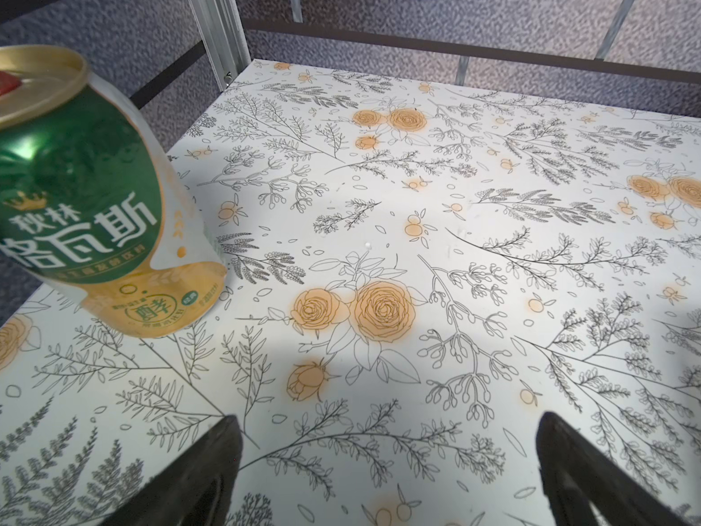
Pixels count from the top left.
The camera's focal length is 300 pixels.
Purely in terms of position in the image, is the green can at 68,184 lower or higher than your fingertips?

higher

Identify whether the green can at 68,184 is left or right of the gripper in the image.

left

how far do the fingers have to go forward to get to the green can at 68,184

3.3 centimeters

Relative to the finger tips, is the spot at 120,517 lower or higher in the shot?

lower

